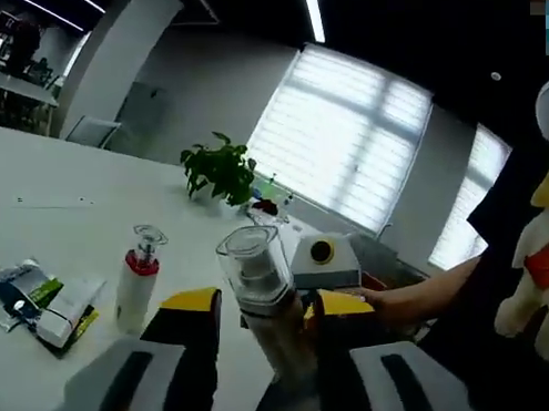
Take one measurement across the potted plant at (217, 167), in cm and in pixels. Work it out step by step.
Physical size: about 37.1 cm
Opposite edges: (179, 160), (253, 174)
Size in pixels = sqrt((253 - 179)^2 + (174 - 160)^2) = 75 px
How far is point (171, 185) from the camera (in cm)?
113.0
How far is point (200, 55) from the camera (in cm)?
295.4
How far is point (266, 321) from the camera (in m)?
0.12
